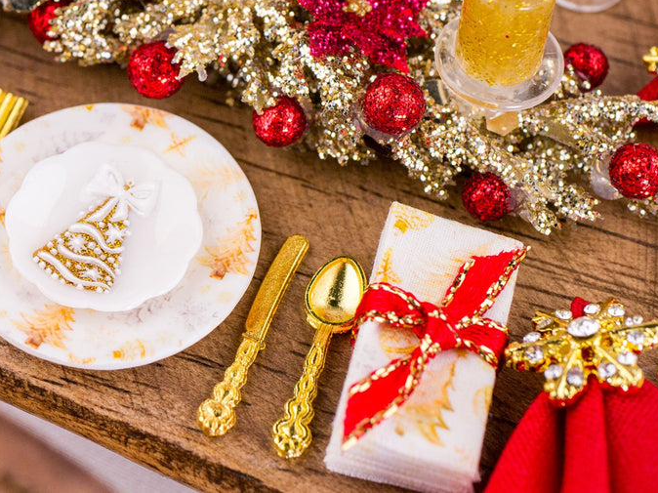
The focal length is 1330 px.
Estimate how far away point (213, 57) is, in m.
0.110
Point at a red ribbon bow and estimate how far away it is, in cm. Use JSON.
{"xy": [429, 333], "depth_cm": 9.7}
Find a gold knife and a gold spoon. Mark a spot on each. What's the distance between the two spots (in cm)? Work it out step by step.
Gold knife: at (252, 339), depth ≈ 10.4 cm
Gold spoon: at (327, 322), depth ≈ 10.3 cm
Gap across the image ≈ 0.6 cm
Depth gap = 10.4 - 10.3 = 0.1 cm
Total distance = √(gap across the image² + depth gap²) = √(0.6² + 0.1²) = 0.6 cm
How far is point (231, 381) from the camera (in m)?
0.102
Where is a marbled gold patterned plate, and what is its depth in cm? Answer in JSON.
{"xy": [102, 327], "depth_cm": 10.3}
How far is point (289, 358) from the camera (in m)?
0.104
